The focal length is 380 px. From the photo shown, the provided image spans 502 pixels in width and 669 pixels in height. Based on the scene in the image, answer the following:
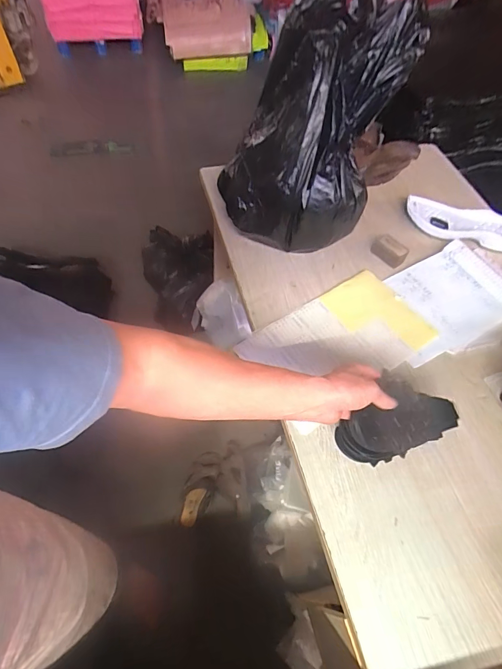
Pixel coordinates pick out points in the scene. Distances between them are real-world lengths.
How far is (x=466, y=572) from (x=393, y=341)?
39.1 cm

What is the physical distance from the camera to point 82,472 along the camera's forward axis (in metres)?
1.152

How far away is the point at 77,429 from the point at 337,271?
67.4cm

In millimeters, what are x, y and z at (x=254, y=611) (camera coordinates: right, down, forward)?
(9, 803, 1037)

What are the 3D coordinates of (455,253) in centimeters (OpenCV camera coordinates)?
(44.7, -17.3, 87.8)

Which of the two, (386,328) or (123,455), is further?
(123,455)

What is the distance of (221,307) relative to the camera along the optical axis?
1241mm

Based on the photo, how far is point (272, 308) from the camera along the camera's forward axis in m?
0.776

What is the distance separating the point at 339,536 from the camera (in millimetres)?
542

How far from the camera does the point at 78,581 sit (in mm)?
512

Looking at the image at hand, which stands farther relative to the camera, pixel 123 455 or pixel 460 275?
pixel 123 455

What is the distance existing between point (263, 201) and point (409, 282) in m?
0.352

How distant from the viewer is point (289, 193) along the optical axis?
0.735 m

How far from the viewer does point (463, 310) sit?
0.807 meters

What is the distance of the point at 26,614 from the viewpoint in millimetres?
400

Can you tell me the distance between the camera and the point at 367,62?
662 mm

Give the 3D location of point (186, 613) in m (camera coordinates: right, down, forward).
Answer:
(-0.190, 0.823, 1.044)

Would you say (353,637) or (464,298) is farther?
(464,298)

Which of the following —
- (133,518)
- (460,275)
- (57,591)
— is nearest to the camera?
(57,591)

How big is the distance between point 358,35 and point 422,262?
1.434 ft

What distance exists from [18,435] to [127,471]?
105.8 centimetres

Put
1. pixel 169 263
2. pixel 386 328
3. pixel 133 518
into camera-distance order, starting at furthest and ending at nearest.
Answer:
pixel 169 263
pixel 133 518
pixel 386 328

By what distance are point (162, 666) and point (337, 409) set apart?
1007 millimetres
